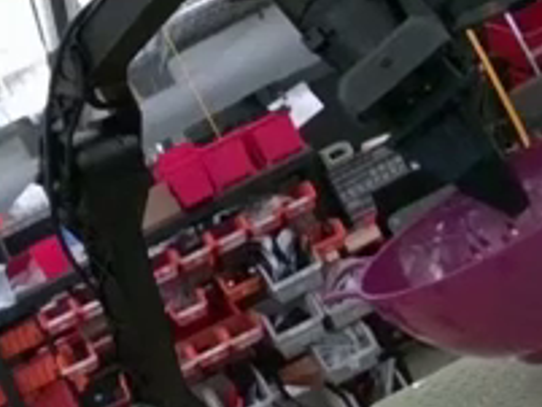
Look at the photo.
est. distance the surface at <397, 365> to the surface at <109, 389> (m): 0.89
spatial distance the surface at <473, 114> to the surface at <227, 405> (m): 2.04
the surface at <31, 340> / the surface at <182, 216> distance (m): 0.72
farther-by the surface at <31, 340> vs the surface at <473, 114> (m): 2.19
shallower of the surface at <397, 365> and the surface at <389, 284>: surface at <389, 284>
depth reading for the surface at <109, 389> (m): 2.68
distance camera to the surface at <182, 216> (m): 2.37
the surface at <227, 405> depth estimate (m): 2.42
